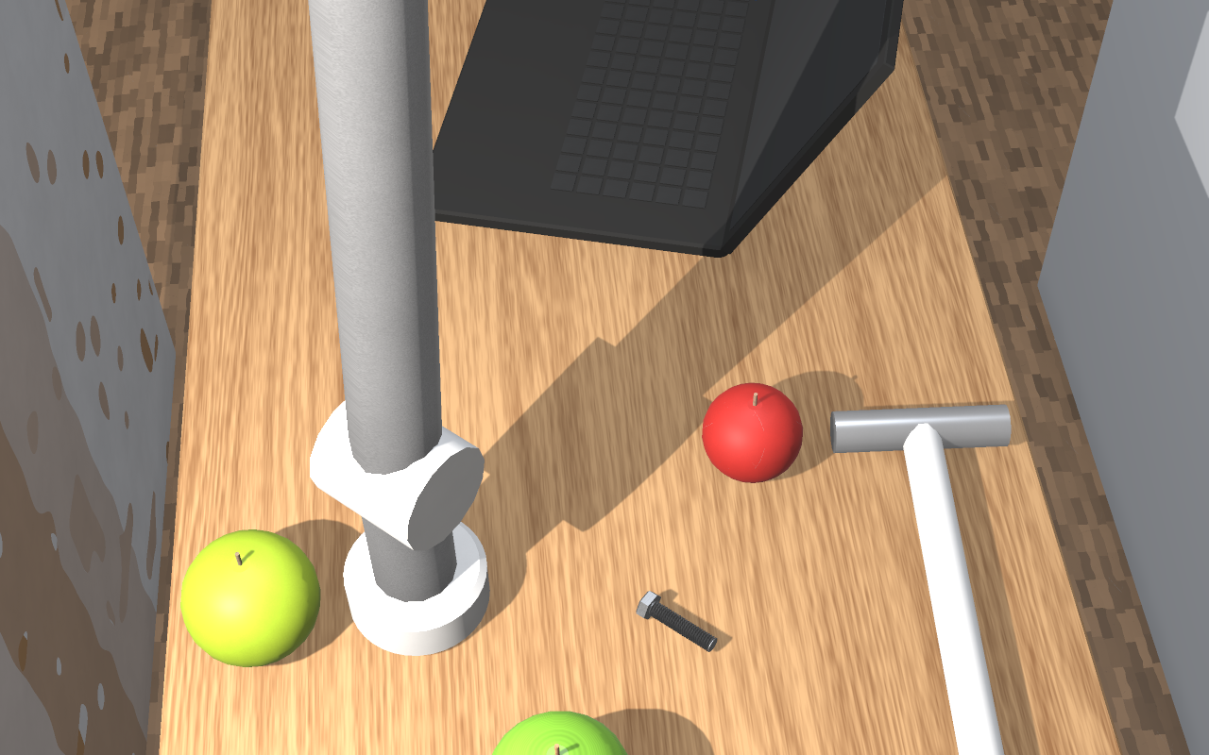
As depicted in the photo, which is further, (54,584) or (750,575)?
(54,584)

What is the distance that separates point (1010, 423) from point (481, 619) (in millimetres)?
353

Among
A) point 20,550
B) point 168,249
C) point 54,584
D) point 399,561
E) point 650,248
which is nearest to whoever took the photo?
point 399,561

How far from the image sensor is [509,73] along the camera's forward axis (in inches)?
53.12

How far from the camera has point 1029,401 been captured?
79.55 inches

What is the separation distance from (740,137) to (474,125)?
0.196 metres

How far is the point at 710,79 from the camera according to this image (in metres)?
1.341

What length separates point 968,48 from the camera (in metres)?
2.395

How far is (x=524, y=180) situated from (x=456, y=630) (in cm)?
37.5

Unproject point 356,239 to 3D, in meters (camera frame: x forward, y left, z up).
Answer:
(0.817, 0.113, 0.063)

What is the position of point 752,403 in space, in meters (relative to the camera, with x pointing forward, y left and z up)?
(1.091, -0.090, -0.016)

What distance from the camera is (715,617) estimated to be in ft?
3.490

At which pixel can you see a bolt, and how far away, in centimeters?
(674,621), 104.9 centimeters

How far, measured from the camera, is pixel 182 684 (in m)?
1.040

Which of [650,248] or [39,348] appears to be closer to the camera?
[650,248]

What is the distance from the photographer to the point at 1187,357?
1.670m

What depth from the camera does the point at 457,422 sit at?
45.58 inches

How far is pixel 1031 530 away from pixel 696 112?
41.2 centimetres
